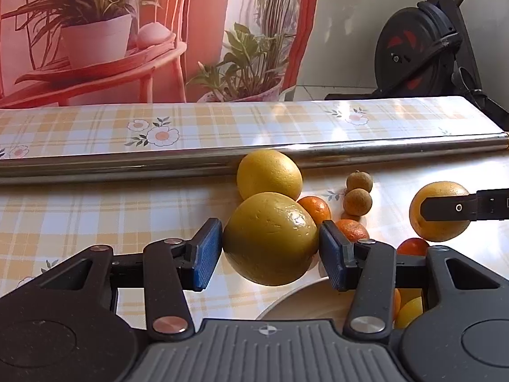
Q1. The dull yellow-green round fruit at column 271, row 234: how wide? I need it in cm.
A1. 4.0 centimetres.

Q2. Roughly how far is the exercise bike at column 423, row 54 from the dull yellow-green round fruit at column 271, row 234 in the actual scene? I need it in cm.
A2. 123.7 centimetres.

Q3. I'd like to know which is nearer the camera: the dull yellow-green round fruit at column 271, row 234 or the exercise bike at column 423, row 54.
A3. The dull yellow-green round fruit.

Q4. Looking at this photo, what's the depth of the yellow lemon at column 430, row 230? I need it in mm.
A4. 247 millimetres.

